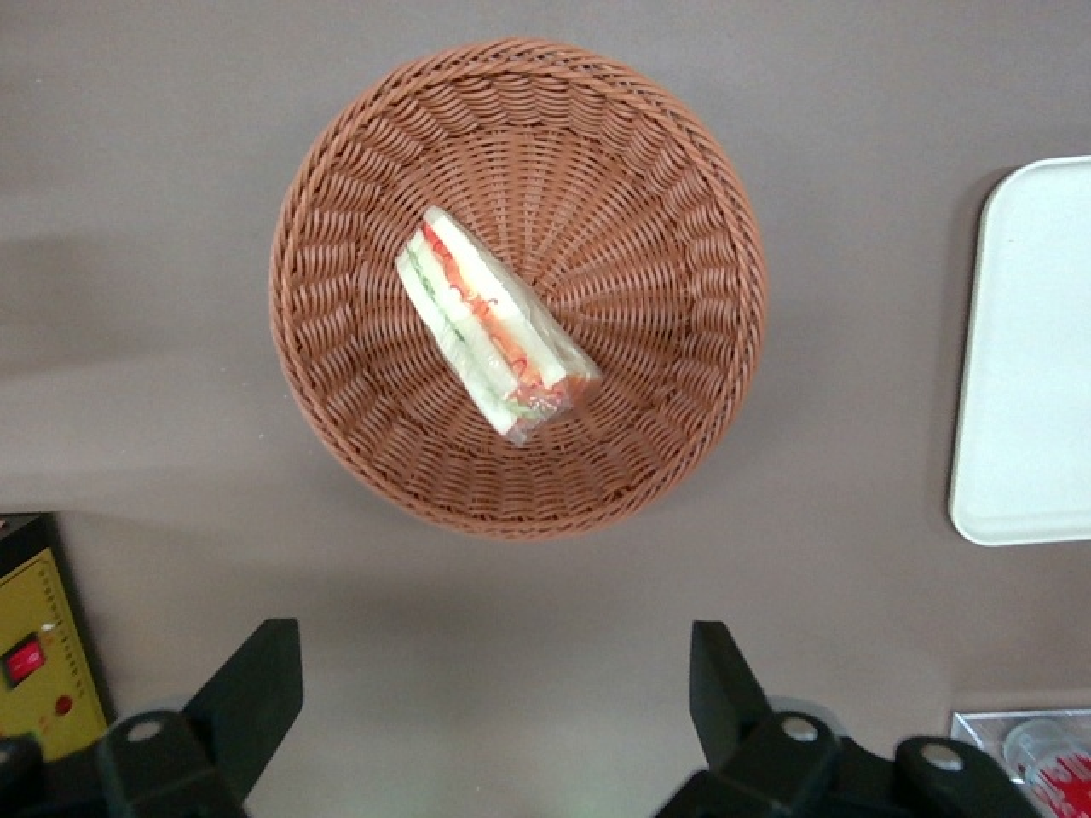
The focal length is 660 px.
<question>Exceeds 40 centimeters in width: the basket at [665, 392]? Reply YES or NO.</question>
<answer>NO</answer>
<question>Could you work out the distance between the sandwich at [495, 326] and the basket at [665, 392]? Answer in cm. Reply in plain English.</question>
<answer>The vector from the sandwich at [495, 326] to the basket at [665, 392] has a length of 14.4 centimeters.</answer>
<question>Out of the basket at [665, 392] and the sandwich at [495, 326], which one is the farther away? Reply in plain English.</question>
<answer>Ranking the basket at [665, 392] and the sandwich at [495, 326] by depth, the farther comes out as the basket.</answer>
